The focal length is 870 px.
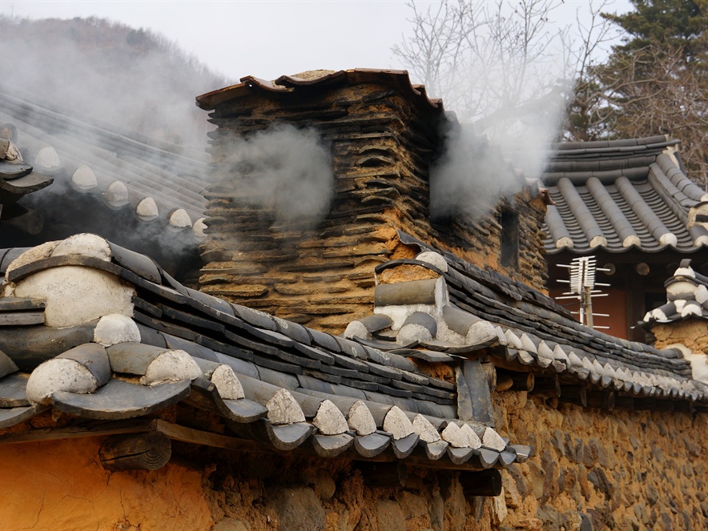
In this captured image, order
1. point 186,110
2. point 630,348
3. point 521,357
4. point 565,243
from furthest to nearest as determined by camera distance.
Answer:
point 186,110, point 565,243, point 630,348, point 521,357

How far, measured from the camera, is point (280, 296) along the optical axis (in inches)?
264

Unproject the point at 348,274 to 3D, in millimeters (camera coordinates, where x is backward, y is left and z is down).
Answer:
(-6455, 38, 65)

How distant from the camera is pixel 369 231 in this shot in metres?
6.49

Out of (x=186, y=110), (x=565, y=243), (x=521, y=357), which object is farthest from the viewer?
(x=186, y=110)

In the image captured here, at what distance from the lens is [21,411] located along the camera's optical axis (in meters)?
2.30

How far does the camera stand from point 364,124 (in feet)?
22.3

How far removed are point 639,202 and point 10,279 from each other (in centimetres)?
1351

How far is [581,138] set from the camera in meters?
21.7

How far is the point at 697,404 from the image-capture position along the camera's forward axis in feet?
33.7

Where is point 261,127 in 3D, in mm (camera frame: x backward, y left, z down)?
(-7008, 741, -1104)

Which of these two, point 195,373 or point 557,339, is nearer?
point 195,373

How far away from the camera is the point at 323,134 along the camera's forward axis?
6.84m

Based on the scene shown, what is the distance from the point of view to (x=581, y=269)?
12012 millimetres

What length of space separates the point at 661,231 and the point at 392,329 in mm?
8927

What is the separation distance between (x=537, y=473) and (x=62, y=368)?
4.57 metres

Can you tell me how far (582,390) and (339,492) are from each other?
11.2 feet

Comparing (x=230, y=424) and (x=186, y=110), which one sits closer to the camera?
(x=230, y=424)

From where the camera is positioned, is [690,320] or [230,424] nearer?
[230,424]

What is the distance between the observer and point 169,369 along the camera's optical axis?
250cm

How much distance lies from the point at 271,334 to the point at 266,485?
628 millimetres

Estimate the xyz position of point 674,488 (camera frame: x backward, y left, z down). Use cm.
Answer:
(-932, -345, 239)

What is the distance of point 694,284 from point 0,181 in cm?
829
